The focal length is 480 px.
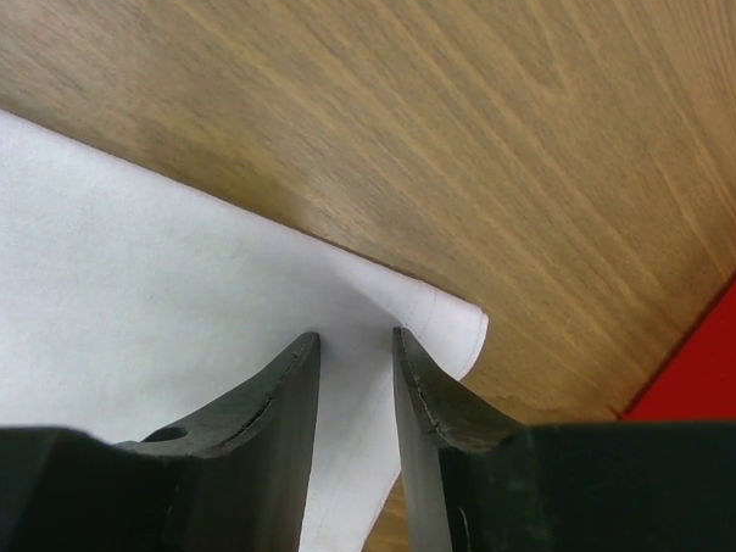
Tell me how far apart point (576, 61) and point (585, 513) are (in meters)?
0.160

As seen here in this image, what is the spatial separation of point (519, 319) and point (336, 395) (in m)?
0.072

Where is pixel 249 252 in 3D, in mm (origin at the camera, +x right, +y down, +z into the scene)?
(-33, -6, 136)

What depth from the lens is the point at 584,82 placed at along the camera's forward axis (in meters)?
0.158

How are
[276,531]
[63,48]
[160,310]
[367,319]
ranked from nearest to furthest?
[276,531], [63,48], [160,310], [367,319]

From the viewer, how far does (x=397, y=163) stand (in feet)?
0.476

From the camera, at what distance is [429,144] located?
0.481 feet

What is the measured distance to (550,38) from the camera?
0.492 ft

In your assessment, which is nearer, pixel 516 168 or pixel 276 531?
pixel 276 531

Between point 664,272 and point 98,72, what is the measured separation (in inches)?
8.12

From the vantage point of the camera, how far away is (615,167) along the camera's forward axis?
17.1 cm

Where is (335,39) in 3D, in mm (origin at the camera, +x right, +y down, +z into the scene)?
(-9, -64, 130)

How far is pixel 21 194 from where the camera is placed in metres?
0.114

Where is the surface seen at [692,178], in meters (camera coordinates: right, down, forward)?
(0.126, -0.038, 0.184)

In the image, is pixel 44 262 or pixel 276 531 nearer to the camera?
pixel 276 531

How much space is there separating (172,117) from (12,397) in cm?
8.5

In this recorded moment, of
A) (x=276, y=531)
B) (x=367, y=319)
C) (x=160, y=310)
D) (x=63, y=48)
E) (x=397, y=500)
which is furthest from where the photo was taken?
(x=397, y=500)

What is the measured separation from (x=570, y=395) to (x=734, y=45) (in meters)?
0.144

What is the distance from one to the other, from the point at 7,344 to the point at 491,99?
0.498 feet

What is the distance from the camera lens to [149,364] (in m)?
0.135

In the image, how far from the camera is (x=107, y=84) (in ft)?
0.379

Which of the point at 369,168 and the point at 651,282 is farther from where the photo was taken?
the point at 651,282

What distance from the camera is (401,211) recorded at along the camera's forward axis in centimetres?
15.0
